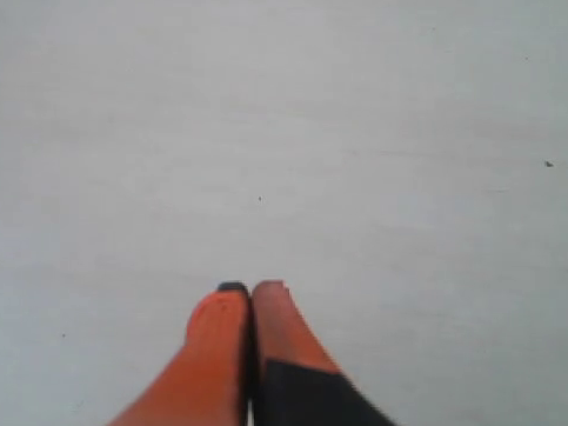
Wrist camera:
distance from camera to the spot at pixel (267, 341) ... 3.7 inches.
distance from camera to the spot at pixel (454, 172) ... 17.3 inches.
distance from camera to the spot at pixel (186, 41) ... 17.8 inches.
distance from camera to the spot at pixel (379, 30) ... 19.3 inches.
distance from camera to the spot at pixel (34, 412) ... 12.8 inches.
